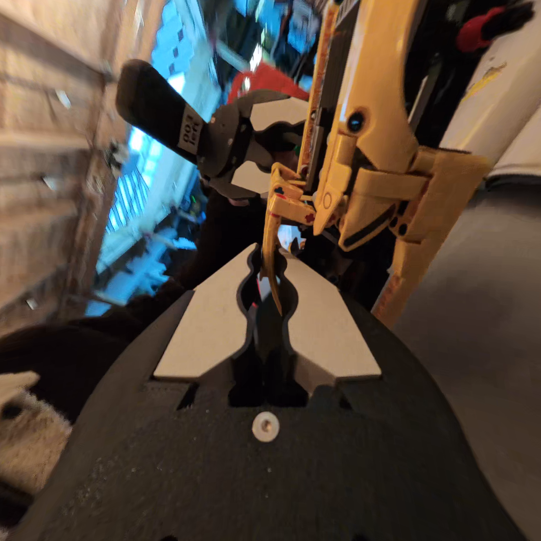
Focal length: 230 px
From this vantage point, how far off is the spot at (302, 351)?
about 0.070 meters

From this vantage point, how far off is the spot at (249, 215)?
about 0.350 meters

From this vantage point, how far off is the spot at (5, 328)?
about 3.926 meters

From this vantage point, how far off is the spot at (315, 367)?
about 0.066 meters

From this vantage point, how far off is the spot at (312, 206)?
about 0.105 meters

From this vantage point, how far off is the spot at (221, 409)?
about 0.054 meters

